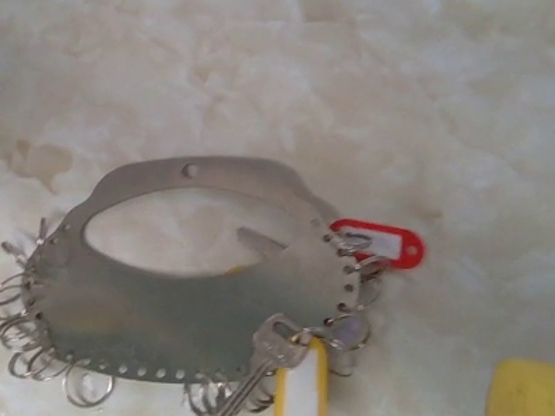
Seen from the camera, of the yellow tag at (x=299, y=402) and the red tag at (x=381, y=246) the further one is the red tag.
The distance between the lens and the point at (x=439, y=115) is 32.2cm.
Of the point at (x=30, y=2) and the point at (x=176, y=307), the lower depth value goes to the point at (x=176, y=307).
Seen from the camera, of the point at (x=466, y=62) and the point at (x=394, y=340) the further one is the point at (x=466, y=62).
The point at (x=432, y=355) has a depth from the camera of 27.7cm.
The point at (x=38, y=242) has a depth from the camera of 29.4cm.
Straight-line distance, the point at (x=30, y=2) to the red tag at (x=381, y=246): 27.8cm.
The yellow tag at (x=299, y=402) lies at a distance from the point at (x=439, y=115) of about 17.6cm.
